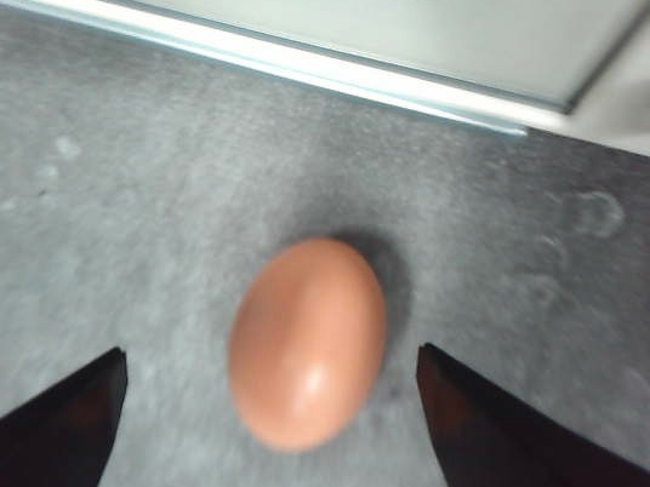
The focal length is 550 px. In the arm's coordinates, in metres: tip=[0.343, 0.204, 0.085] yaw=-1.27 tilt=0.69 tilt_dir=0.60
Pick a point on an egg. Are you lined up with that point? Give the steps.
Egg: pixel (308, 342)
Going straight down, the gripper lands at: (294, 367)
Offset right in the picture ≈ 0.003 m
Offset up in the picture ≈ 0.007 m
Picture right, in the arm's axes = (cos(yaw), sin(yaw)) = (cos(-1.27), sin(-1.27)) = (0.296, -0.955)
Picture up, in the arm's axes = (-sin(yaw), cos(yaw)) = (0.955, 0.296)
Move = offset right · picture right + offset up · picture up = 0.003 · (0.296, -0.955) + 0.007 · (0.955, 0.296) = (0.008, -0.001) m
Target = tip + move = (0.343, 0.204) + (0.008, -0.001) = (0.351, 0.203) m
Length of the move = √(0.008² + (-0.001)²) = 0.008 m
Lined up (within 0.02 m)? 0.008 < 0.02, so yes
